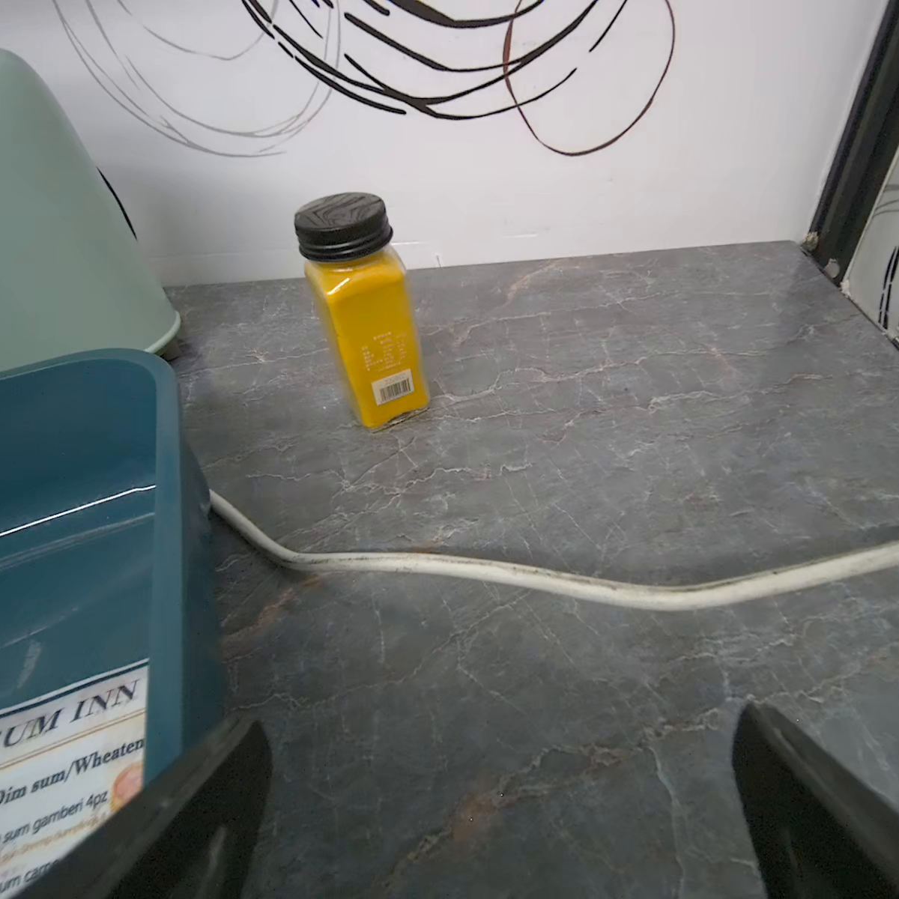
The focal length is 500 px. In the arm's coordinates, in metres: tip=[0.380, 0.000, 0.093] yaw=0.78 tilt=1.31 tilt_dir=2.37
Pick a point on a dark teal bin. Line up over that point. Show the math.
Dark teal bin: pixel (2, 526)
Going straight down, the gripper lands at: (521, 854)
Offset right in the image ≈ -0.246 m
Offset up in the image ≈ 0.117 m
Image right, in the arm's axes = (cos(yaw), sin(yaw)) = (cos(0.78), sin(0.78)) = (0.711, 0.703)
Image up, in the arm's axes = (-sin(yaw), cos(yaw)) = (-0.703, 0.711)
Move = offset right × image right + offset up × image up = -0.246 × (0.711, 0.703) + 0.117 × (-0.703, 0.711) = (-0.257, -0.090) m
Goal = tip + move = (0.380, 0.000) + (-0.257, -0.090) = (0.123, -0.090) m
Length of the move = √((-0.257)² + (-0.090)²) = 0.272 m
Lined up to begin with (within 0.02 m)? 0.272 ≥ 0.02, so no
